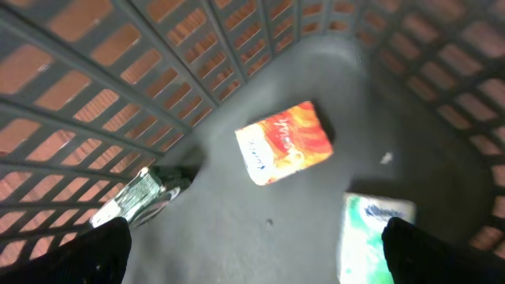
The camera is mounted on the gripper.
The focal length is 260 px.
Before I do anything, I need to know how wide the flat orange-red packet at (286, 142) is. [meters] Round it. 0.05 m
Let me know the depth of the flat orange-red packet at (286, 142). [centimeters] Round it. 22 cm
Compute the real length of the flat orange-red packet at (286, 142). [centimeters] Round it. 7 cm
